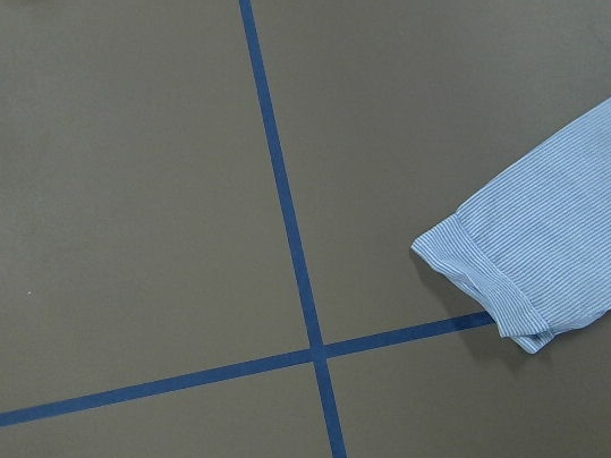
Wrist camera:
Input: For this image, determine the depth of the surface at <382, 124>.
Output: I'd estimate 17.1 in.
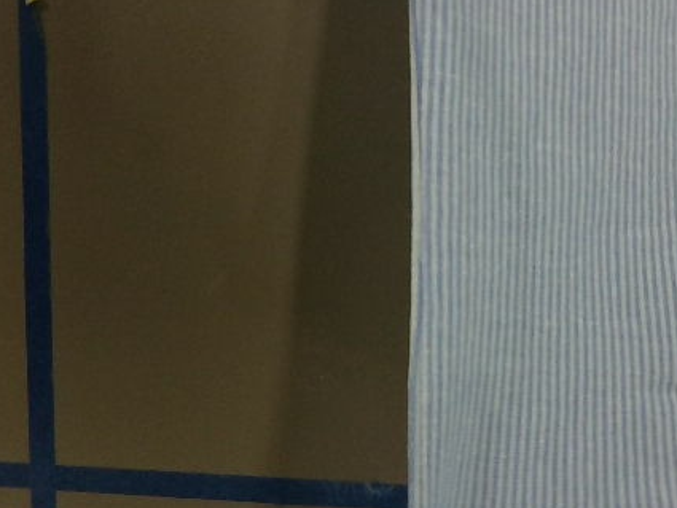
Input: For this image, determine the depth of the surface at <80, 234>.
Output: I'd estimate 10.6 in.
